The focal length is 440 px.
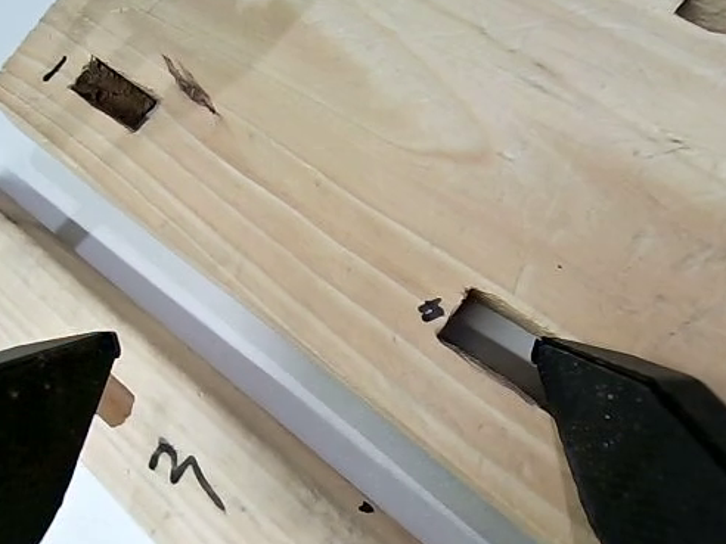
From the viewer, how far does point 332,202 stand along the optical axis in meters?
0.123

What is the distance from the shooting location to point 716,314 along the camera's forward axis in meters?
0.098

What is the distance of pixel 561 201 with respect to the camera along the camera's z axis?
4.41 inches

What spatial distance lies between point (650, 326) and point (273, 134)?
0.353 ft

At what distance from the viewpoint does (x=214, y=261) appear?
0.407 feet

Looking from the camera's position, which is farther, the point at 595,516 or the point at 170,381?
the point at 170,381

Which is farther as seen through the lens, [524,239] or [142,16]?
[142,16]

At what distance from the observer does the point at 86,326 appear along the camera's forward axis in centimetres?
12.6

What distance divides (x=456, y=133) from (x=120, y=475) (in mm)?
125

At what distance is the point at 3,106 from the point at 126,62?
48mm

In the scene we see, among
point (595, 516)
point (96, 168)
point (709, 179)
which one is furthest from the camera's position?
point (96, 168)

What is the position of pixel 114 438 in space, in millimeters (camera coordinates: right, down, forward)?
(-66, 44, 112)

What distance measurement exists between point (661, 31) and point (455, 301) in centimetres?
8.4

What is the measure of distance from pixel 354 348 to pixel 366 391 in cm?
1.1

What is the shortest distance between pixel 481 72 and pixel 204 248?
0.292ft

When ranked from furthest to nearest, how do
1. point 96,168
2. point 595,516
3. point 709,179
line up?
point 96,168
point 709,179
point 595,516

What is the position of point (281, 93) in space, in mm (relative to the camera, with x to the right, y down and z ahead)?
(-25, -53, 137)

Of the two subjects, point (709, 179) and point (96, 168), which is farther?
point (96, 168)

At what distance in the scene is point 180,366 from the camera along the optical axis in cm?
12.1

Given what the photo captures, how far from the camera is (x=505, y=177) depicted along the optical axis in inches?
4.58

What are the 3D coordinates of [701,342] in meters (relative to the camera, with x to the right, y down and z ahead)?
(0.071, 0.015, 0.097)

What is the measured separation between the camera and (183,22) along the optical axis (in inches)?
6.00

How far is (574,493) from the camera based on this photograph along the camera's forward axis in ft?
0.273
